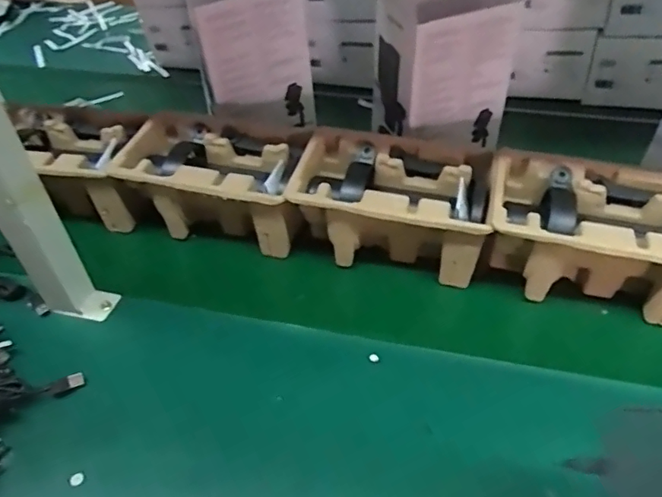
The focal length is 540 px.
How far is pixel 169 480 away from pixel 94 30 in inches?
42.69

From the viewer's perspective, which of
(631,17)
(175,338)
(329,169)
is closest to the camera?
(175,338)

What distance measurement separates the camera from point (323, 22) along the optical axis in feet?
2.881

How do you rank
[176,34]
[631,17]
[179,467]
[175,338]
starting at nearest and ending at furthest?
[179,467], [175,338], [631,17], [176,34]

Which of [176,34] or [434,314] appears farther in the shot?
[176,34]

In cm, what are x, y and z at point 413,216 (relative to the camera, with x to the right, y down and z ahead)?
(8.6, -3.4, 56.0)

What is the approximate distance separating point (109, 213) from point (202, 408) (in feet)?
1.011

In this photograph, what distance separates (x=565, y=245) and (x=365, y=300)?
294mm

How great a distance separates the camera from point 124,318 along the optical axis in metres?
0.605

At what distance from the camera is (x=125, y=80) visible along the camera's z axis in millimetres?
1042

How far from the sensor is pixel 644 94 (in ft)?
2.742

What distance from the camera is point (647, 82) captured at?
824 mm

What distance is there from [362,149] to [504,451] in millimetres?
369

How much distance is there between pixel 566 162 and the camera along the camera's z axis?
1.985 ft

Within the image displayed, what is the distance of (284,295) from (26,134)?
1.336 ft

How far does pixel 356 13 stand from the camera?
33.24 inches

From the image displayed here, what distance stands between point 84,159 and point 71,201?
0.111 m

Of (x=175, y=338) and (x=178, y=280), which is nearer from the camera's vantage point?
(x=175, y=338)

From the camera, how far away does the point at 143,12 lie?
983 mm

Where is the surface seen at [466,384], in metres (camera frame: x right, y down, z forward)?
(0.131, 0.131, 0.519)

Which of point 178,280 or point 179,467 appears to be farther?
point 178,280

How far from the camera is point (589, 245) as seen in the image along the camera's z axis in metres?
0.514

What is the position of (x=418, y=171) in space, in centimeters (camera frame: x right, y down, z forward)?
(10.5, -9.3, 64.6)
